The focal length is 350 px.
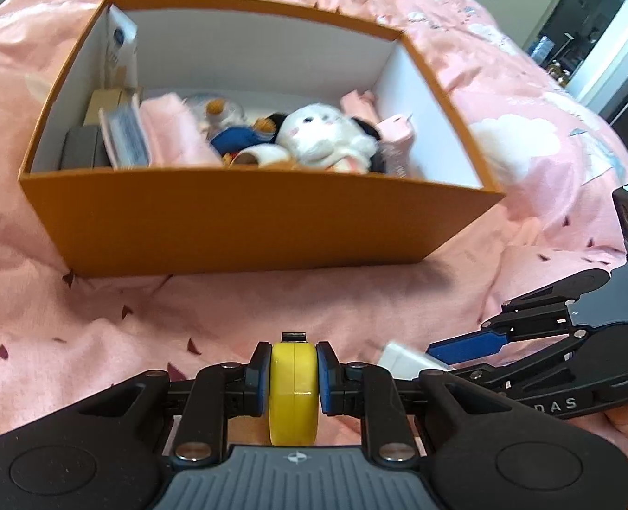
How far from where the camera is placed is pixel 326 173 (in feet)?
0.548

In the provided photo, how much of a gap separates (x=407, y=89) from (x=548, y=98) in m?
0.480

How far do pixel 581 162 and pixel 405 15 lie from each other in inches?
24.14

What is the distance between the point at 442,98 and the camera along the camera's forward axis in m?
0.271

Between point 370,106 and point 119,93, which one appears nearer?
point 119,93

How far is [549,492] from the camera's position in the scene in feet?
0.131

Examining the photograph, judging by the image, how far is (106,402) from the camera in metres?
0.069

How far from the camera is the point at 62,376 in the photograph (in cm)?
10.8

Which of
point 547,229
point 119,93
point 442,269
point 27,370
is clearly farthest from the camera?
point 547,229

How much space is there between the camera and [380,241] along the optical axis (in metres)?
0.251

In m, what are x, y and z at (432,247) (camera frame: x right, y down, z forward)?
(0.101, -0.007, 0.283)

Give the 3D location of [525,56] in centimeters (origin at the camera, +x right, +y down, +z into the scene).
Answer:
(74.1, -69.3, 88.7)

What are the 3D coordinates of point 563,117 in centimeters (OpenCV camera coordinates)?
(36.6, -20.4, 37.8)

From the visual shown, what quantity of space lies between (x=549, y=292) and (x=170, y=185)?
9.86 inches

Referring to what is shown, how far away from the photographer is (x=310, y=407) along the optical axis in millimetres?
107

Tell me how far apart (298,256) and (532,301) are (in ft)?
0.570

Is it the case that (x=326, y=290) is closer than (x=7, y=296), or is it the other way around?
(x=7, y=296)

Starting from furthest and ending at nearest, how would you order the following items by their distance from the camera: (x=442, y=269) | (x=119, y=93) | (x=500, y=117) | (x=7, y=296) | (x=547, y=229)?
(x=500, y=117)
(x=547, y=229)
(x=442, y=269)
(x=119, y=93)
(x=7, y=296)

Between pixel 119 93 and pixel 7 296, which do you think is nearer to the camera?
pixel 7 296

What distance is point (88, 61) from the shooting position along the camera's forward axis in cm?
19.2

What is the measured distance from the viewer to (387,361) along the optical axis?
217mm

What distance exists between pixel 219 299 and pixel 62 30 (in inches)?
13.50

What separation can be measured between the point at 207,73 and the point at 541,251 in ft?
1.267
